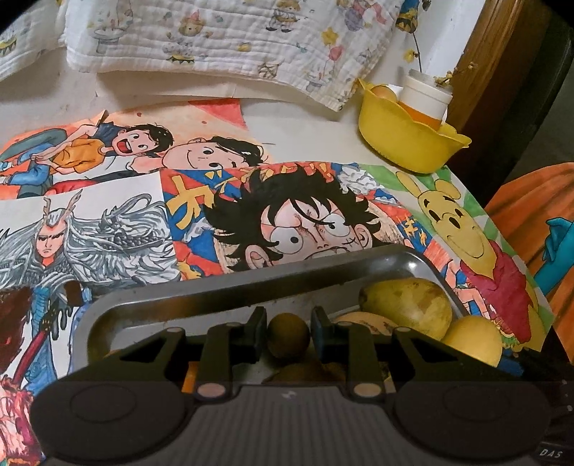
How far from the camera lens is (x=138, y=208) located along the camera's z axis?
19.8 cm

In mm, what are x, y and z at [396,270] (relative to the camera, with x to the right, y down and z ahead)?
(102, 21, 238)

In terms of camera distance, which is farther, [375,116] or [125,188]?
[375,116]

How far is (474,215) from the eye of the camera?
0.385 metres

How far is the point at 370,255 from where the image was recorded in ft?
0.741

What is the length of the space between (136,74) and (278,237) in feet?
0.878

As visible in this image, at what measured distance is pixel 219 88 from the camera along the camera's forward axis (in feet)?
1.011

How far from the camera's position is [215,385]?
0.197 ft

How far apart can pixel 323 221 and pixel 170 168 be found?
6.31 inches

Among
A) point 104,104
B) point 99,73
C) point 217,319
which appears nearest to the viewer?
point 217,319

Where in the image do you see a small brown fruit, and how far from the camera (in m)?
(288, 335), 0.136 m

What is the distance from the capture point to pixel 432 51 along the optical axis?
1.276ft

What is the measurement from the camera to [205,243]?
0.653 feet

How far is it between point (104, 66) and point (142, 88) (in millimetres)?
82

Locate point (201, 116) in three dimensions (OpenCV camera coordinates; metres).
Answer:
(-0.123, -0.185, 0.325)

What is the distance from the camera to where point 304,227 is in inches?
9.46

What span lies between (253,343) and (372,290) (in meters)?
0.102
